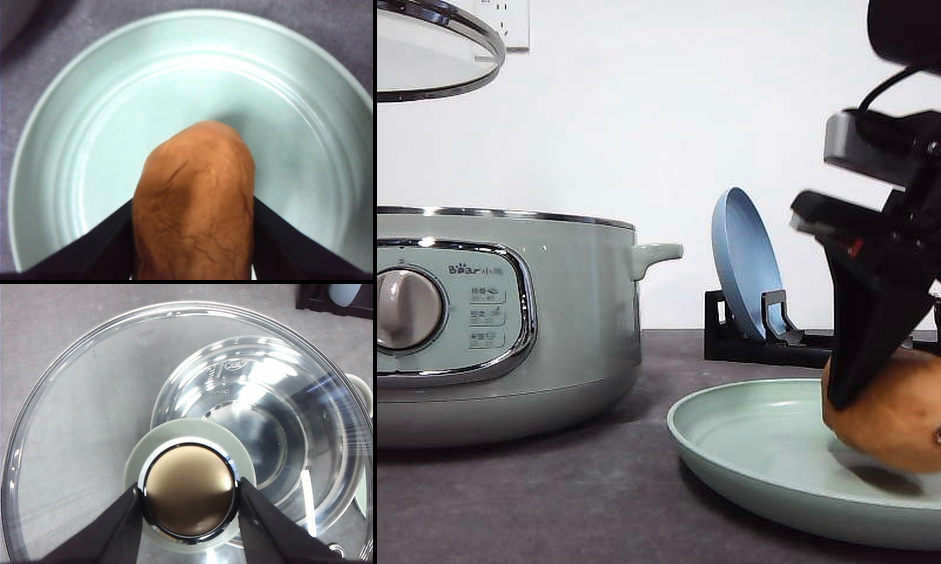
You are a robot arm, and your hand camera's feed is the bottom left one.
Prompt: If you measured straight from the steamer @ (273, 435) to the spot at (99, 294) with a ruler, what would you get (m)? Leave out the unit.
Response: 0.402

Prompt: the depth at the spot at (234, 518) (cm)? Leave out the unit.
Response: 11.3

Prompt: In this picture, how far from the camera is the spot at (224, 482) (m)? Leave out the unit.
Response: 0.112

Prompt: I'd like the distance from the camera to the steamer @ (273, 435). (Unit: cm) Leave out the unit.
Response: 39.6

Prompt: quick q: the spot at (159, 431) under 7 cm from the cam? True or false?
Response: false

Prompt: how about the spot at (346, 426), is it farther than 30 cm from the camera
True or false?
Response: false

